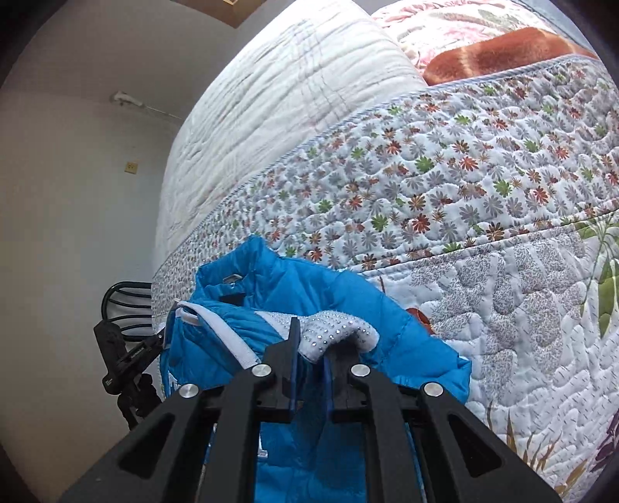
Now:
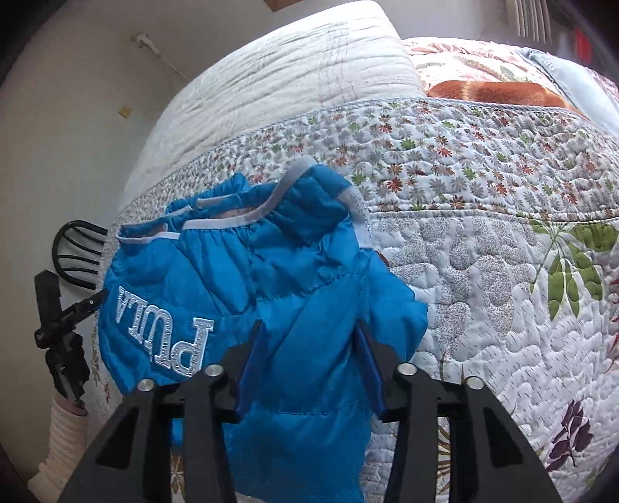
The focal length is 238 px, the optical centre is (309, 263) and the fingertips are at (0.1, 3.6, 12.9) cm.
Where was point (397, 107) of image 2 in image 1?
[399, 113]
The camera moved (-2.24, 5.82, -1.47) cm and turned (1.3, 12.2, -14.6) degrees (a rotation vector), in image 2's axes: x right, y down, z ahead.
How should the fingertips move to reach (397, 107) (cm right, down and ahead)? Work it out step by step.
In image 1: (399, 113)
Lens distortion: too large to triangulate
Depth ≈ 20.1 cm
Right of the camera ≈ 9.4 cm
Down from the camera ≈ -16.6 cm
From the fingertips = (right, down, depth) − fingertips = (9.4, -16.6, 20.1) − (0.1, 3.6, 12.9) = (9.3, -20.2, 7.2) cm
Between the fingers? no
